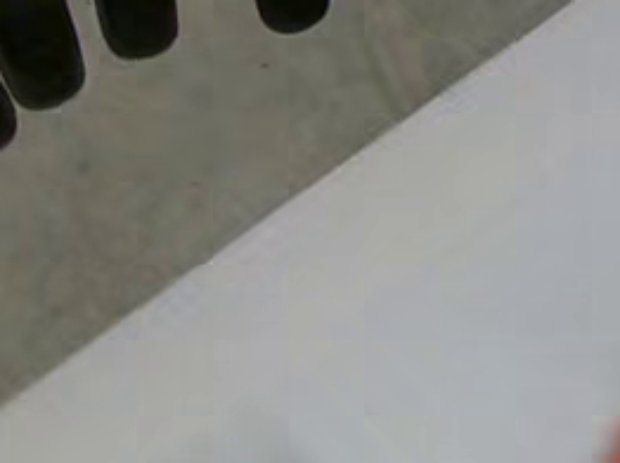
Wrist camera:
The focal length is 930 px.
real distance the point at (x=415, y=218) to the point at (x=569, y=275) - 12.8 cm
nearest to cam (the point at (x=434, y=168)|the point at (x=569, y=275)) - the point at (x=569, y=275)
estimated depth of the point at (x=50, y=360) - 58.8 cm
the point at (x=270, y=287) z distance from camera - 54.1 cm
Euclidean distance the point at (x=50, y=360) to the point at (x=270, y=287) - 15.9 cm
